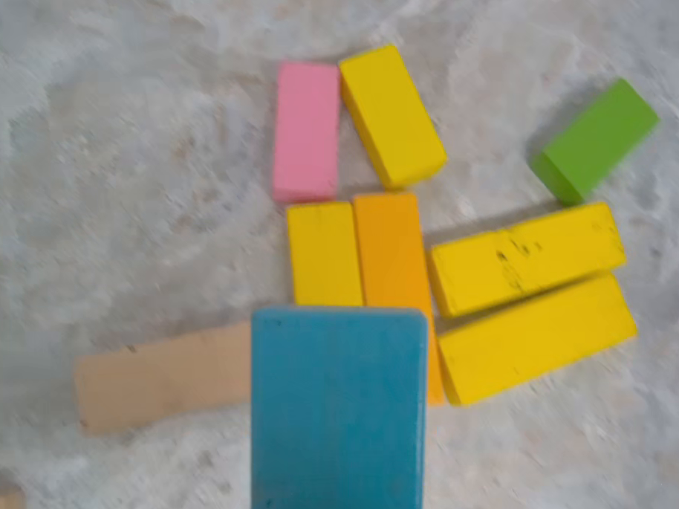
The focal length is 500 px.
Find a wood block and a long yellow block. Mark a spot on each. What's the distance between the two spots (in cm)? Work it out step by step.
Wood block: at (406, 155), depth ≈ 22.8 cm
Long yellow block: at (490, 270), depth ≈ 21.8 cm
Difference in the image plane ≈ 6.1 cm
Depth difference = 22.8 - 21.8 = 1.0 cm
Total distance = √(difference in the image plane² + depth difference²) = √(6.1² + 1.0²) = 6.2 cm
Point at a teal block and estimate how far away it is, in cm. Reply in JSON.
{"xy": [337, 362], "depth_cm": 8.3}
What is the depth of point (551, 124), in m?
0.251
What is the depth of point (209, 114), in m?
0.230
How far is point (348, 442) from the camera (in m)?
0.082
